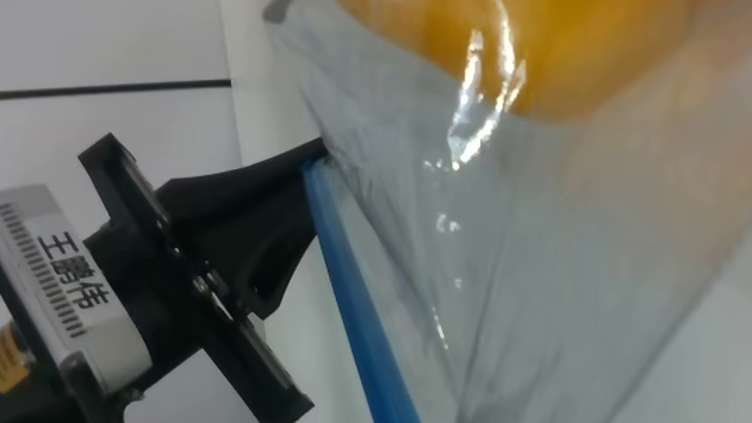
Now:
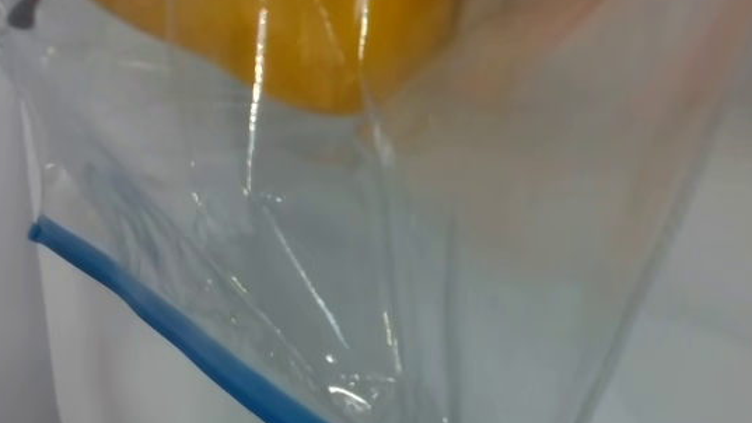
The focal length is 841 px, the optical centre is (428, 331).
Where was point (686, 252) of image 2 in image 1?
out of view
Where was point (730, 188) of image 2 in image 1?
out of view
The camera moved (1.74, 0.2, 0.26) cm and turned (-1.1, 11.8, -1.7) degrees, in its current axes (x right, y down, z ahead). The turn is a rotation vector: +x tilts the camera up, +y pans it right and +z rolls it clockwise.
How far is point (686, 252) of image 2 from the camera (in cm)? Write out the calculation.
Match in image 1: out of view, so can't triangulate
Depth ≈ 17.8 cm
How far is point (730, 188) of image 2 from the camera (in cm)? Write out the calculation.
Match in image 1: out of view, so can't triangulate
Depth ≈ 16.8 cm
